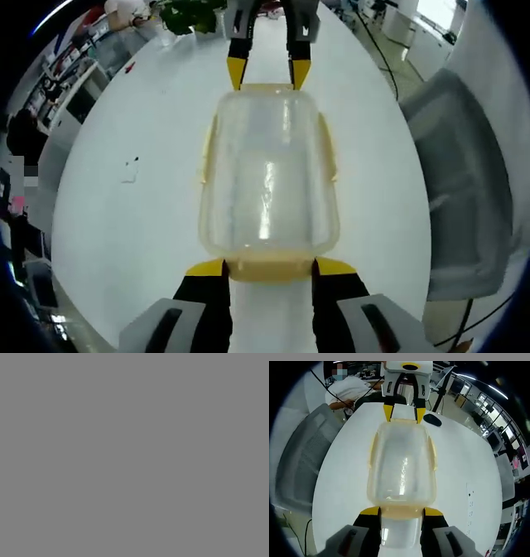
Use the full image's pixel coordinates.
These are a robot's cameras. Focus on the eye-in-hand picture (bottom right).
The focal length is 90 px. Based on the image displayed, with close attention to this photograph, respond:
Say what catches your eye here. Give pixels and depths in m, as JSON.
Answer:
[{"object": "dark mouse", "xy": [432, 419], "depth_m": 0.371}]

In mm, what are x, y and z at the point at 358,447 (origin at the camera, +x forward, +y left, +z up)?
(275, 147, 62)

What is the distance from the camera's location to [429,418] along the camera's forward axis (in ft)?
1.219

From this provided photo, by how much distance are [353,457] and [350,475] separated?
6.6 centimetres

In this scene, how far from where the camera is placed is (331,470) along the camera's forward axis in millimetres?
226

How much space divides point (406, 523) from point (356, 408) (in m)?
0.893

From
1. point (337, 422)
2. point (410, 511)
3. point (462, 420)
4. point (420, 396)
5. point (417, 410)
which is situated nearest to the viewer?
point (410, 511)

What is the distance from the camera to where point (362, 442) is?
11.28 inches

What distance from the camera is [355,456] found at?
0.260 metres

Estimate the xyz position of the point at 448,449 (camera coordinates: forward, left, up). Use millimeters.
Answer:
(326, -211, 69)

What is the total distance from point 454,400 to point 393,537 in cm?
558.2

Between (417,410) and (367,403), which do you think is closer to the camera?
(417,410)

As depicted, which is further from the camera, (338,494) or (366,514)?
(338,494)

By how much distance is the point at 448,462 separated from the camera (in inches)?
11.74

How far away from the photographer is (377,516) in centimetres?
7.8

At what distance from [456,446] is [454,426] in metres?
0.186

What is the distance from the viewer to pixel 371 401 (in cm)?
63.1

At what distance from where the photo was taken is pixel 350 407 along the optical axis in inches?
22.31
